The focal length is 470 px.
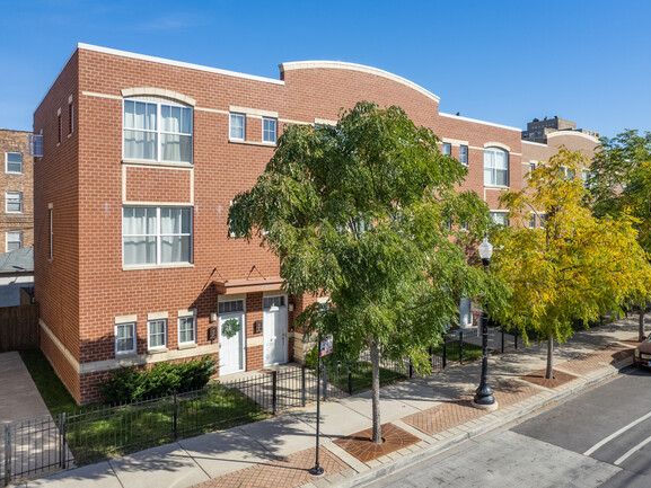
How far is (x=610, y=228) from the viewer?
51.3 feet

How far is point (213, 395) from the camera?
14178 mm

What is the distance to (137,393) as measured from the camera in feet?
44.3

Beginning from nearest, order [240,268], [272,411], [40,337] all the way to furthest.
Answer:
[272,411] → [240,268] → [40,337]

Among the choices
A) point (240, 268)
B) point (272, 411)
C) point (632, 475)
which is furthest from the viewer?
point (240, 268)

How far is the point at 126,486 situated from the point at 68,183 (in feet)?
32.7

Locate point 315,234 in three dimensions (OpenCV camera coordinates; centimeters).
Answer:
(-21, -19, 971)

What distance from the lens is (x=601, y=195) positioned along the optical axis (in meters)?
24.5

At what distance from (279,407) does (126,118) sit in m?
9.95

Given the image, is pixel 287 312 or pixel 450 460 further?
pixel 287 312

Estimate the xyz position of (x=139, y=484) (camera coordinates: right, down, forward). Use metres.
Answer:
(-3.74, 4.83, 9.54)

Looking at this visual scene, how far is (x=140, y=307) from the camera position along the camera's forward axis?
1495 cm

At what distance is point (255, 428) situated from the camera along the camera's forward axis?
12.3 metres

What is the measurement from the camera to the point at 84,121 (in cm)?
1400

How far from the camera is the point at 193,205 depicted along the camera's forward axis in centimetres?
1580

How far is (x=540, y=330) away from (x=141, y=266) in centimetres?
1323

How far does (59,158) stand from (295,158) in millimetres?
10758

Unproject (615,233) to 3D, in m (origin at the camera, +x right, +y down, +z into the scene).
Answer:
(9.48, -0.33, 15.40)

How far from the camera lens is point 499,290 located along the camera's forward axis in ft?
40.3

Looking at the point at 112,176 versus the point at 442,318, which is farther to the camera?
the point at 112,176

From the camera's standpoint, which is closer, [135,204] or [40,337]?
[135,204]

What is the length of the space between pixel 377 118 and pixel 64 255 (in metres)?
11.7

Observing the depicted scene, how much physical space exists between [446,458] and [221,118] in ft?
40.8
